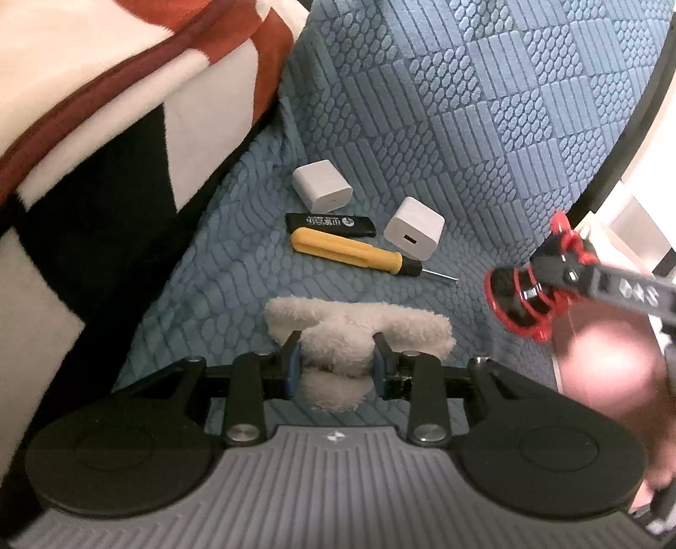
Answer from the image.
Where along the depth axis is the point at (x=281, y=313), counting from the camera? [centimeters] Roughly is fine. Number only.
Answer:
17
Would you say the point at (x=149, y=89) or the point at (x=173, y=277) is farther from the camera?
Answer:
point at (x=173, y=277)
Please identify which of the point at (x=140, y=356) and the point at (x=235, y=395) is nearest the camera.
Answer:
point at (x=235, y=395)
